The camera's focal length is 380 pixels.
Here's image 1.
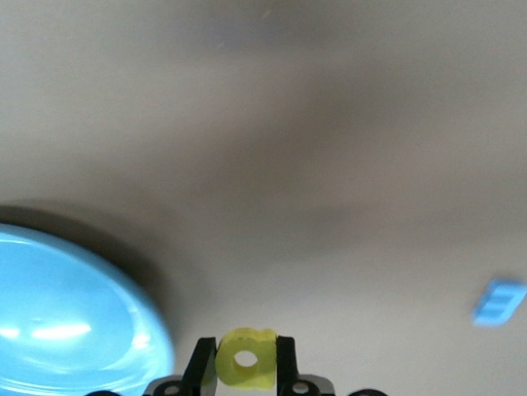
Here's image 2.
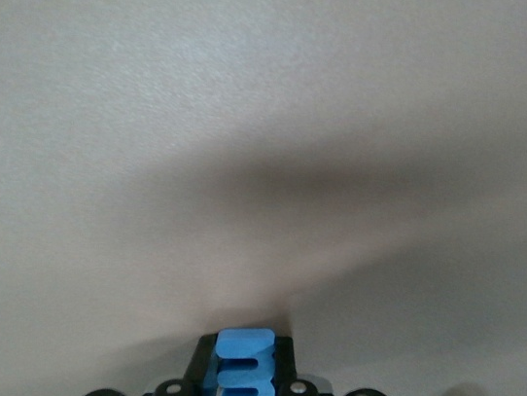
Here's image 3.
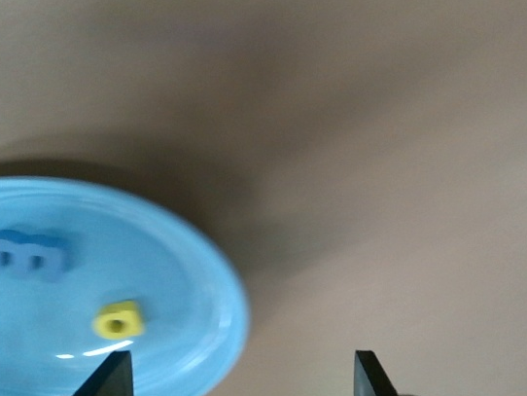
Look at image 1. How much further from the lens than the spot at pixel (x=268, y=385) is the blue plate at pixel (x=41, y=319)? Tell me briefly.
Depth difference is 10.8 centimeters.
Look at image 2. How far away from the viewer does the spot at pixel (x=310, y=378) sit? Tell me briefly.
It's 15.6 centimeters away.
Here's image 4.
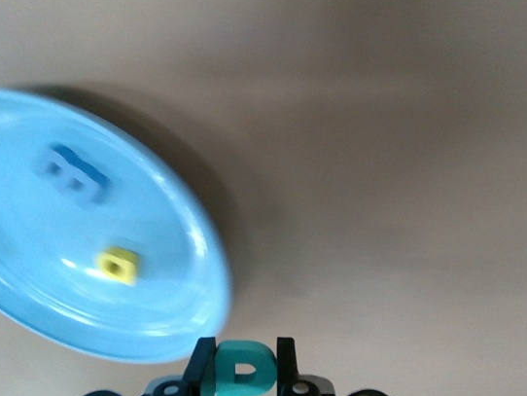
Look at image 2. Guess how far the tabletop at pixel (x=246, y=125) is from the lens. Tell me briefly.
Its depth is about 13.7 centimeters.
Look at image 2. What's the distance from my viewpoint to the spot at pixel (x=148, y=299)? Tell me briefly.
Roughly 15.1 centimeters from the viewpoint.
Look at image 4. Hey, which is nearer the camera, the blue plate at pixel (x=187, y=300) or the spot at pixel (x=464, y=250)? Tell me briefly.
The spot at pixel (x=464, y=250), by the look of it.
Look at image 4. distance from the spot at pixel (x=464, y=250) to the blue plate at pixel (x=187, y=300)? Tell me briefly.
I'd say 16.2 centimeters.
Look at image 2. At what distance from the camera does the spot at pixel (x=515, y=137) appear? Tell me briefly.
It's roughly 13.5 centimeters from the lens.
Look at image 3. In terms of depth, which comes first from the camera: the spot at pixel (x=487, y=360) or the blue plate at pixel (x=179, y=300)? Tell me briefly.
The blue plate at pixel (x=179, y=300) is in front.
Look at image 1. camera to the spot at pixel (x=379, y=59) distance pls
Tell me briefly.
Maybe 17.6 centimeters.
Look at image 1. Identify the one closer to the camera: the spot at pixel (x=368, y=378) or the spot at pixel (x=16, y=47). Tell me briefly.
Closer: the spot at pixel (x=16, y=47)
